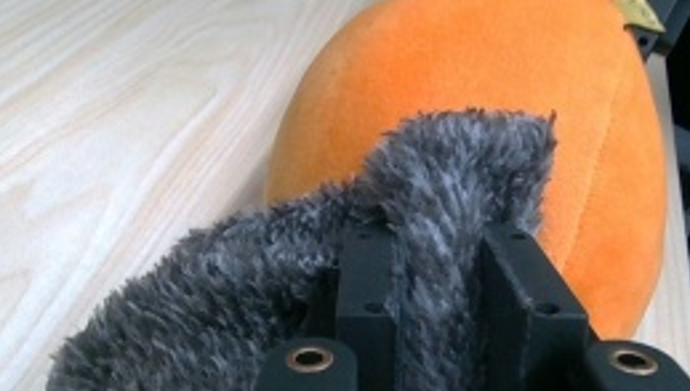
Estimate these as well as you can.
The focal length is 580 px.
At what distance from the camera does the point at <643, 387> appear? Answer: Looks like 2.4in.
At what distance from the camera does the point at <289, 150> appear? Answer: Looks like 6.2in.
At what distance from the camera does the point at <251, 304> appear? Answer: Looks like 3.9in.
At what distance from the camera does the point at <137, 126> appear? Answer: Looks like 9.3in.
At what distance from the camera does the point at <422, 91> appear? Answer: Looks like 5.4in.
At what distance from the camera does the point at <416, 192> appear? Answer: Looks like 3.9in.
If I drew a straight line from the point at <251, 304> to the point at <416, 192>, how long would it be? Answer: roughly 1.3in
